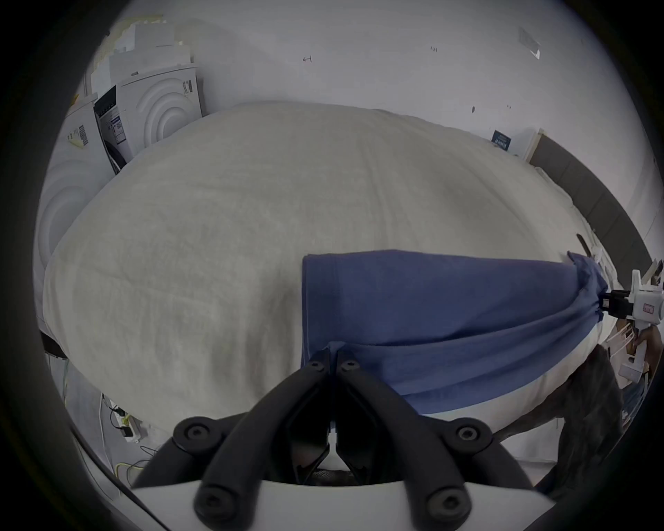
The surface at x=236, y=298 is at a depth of 13.9 cm.
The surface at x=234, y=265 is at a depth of 15.6 cm.
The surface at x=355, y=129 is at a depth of 41.0 cm.
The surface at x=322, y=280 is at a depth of 15.1 cm.
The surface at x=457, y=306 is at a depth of 14.3 cm.
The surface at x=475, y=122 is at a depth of 78.9 cm.
